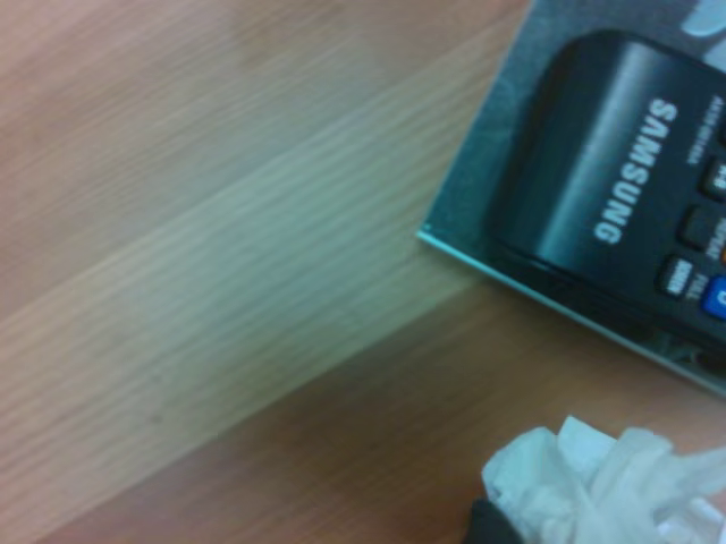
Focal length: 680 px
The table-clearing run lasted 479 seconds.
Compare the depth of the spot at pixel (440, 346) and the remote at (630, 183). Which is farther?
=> The spot at pixel (440, 346).
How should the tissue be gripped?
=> Gently, to avoid tearing it
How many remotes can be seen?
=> One
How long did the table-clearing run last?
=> 479 seconds
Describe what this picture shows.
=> A black Samsung remote rests on a dark, flat item on a wooden surface, with a crumpled white tissue nearby.
